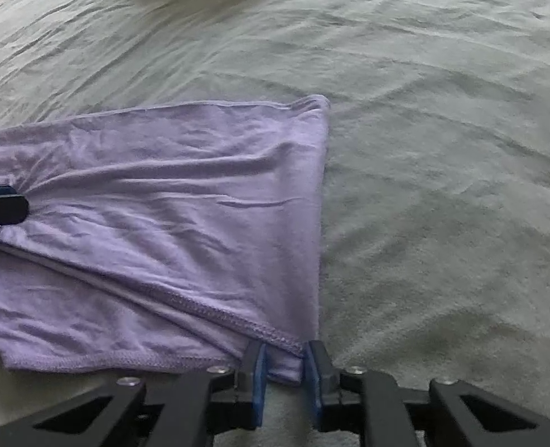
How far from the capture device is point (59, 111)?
12.39 inches

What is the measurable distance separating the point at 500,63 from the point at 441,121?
0.322ft

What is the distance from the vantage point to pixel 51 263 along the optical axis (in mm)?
199

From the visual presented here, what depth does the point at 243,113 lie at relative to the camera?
0.823ft

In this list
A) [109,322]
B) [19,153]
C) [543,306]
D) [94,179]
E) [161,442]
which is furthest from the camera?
[19,153]

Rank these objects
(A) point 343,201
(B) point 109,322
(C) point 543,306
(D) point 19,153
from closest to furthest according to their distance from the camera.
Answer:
(C) point 543,306 < (B) point 109,322 < (A) point 343,201 < (D) point 19,153

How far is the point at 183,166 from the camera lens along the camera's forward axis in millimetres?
222

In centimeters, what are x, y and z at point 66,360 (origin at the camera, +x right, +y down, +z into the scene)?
(-9.6, 6.1, 16.5)

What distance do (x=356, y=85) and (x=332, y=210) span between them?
0.111 m

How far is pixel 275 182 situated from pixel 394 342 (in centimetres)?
9.8

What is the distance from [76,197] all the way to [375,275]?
17.7 centimetres

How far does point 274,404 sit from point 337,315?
0.045 meters

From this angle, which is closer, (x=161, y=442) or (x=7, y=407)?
(x=161, y=442)

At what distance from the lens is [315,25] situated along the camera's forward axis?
0.330 m

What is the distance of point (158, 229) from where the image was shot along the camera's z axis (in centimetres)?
20.2

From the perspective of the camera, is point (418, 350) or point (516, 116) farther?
point (516, 116)

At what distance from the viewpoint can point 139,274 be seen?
0.182 meters

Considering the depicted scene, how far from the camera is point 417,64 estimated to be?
273mm

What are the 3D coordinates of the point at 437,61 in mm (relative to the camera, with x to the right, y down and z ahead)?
(119, -121, 274)

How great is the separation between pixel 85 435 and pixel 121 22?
1.580 feet

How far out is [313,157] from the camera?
213 millimetres

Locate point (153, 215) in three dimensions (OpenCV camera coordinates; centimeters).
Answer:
(-6.3, -0.5, 20.9)
